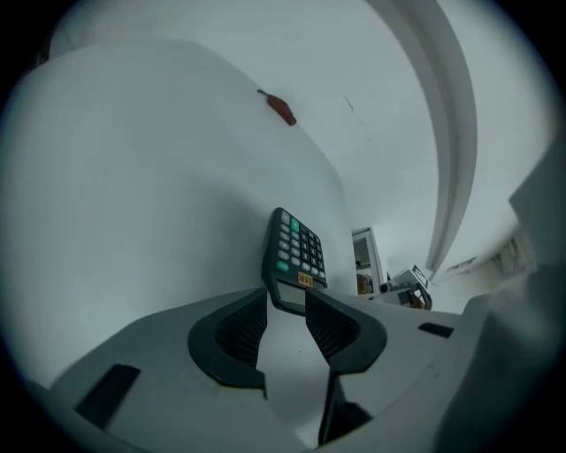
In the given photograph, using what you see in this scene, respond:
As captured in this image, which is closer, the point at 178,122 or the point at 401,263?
the point at 178,122

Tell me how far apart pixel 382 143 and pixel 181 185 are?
0.692 meters

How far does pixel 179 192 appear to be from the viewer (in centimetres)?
11.8

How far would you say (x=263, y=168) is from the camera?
0.748 feet

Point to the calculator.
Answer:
[296, 257]

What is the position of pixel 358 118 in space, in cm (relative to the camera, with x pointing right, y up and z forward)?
(28.3, 41.1, 39.3)

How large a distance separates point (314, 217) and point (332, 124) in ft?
1.381

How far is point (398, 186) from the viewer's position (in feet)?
1.915

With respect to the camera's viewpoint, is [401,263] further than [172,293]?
Yes

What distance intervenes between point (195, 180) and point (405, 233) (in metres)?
1.332

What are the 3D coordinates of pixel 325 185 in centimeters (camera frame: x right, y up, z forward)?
(13.1, 13.0, 41.8)

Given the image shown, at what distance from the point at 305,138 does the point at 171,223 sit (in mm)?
507

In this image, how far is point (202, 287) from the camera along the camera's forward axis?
0.106 meters

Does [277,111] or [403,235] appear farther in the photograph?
[403,235]

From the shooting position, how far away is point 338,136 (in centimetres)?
47.3

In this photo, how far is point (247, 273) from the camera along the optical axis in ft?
0.466

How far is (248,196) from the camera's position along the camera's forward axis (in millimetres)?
182

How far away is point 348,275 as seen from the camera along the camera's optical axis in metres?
0.329
